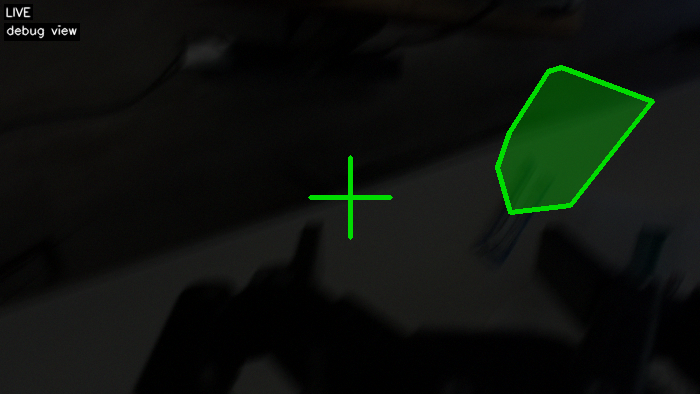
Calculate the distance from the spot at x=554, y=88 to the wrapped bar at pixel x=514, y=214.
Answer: Measured point to point, the spot at x=554, y=88 and the wrapped bar at pixel x=514, y=214 are 130.4 cm apart.
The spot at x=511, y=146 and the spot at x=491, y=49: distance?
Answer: distance from the spot at x=511, y=146 to the spot at x=491, y=49 is roughly 112.6 cm
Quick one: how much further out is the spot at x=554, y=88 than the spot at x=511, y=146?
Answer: The front-to-back separation from the spot at x=511, y=146 back to the spot at x=554, y=88 is 107.1 cm.
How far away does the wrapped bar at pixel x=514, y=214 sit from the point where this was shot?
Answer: The wrapped bar at pixel x=514, y=214 sits 50.4 cm from the camera.
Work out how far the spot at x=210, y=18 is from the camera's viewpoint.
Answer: The spot at x=210, y=18 has a depth from the camera of 117.5 cm.
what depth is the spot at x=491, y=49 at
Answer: The depth of the spot at x=491, y=49 is 147.4 cm.
